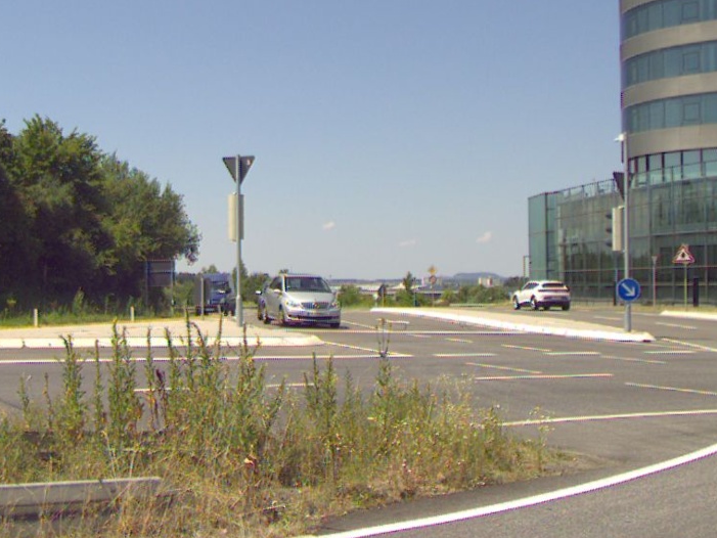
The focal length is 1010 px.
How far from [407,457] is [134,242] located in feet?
201

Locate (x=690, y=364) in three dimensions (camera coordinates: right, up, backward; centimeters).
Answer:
(543, -156, -1840)

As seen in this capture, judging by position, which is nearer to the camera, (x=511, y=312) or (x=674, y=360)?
(x=674, y=360)

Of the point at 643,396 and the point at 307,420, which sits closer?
the point at 307,420

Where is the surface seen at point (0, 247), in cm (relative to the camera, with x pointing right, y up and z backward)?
(-1854, 110, -4996)

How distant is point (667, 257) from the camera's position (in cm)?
4847

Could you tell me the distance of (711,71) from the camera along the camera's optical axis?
253ft

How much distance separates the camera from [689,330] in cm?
2886

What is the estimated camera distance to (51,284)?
174 ft

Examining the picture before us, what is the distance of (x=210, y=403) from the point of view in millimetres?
6845

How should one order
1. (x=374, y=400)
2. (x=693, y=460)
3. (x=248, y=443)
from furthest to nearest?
(x=693, y=460)
(x=374, y=400)
(x=248, y=443)

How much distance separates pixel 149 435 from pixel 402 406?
2410mm

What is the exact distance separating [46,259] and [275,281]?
103 ft

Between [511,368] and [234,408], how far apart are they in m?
10.2

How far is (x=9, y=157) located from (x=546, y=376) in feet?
151

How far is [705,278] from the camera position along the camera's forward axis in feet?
233

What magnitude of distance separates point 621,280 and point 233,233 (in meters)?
10.7

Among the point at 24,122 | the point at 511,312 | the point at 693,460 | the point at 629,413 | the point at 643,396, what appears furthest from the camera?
the point at 24,122

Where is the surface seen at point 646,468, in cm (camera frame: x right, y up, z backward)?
(217, -150, -844)

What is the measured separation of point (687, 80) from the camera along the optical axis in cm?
7782

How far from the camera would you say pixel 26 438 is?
6.63 m

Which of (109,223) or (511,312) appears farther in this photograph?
(109,223)

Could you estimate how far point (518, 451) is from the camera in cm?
916
